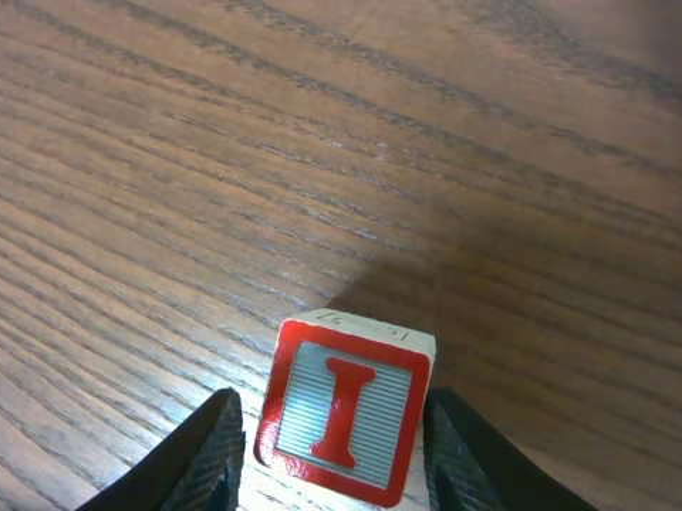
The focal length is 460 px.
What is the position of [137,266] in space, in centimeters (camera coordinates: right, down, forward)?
(-5.8, 0.3, 13.0)

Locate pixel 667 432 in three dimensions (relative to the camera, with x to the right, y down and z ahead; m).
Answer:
(0.070, 0.038, 0.100)

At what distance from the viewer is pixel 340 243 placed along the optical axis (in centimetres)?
11.7

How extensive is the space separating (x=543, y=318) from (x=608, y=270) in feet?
0.06

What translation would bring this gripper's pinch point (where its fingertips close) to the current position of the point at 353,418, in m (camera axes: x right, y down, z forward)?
(0.005, -0.006, -0.013)

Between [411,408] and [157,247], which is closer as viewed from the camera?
[411,408]

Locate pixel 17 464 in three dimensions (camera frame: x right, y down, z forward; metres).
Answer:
(-0.098, 0.063, 0.135)

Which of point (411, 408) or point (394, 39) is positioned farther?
point (394, 39)

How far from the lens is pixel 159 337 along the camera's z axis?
5.00 inches

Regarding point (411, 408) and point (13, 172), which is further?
point (13, 172)

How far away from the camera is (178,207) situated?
0.13 metres

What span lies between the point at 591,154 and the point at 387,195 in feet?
0.15

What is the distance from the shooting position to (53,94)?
139mm

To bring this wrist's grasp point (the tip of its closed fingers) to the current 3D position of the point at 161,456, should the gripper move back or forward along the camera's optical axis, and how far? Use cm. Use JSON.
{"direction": "back", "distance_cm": 2.7}

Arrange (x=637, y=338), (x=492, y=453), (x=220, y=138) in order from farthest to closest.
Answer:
1. (x=220, y=138)
2. (x=637, y=338)
3. (x=492, y=453)

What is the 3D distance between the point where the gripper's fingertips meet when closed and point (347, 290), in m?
0.03

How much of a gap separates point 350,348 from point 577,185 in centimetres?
6.6

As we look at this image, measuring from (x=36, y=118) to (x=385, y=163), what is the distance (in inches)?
4.36

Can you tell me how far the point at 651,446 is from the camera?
0.330 ft

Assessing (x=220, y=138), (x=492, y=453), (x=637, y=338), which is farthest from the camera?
(x=220, y=138)

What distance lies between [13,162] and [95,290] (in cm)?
5.1

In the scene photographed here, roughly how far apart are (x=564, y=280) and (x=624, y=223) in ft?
0.06

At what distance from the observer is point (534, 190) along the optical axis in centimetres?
10.8

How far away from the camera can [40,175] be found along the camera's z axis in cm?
13.8

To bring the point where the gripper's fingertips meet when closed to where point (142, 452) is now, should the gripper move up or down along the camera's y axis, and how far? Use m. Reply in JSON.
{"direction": "down", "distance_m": 0.021}

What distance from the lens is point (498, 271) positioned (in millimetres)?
109

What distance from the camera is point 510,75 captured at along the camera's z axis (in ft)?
0.36
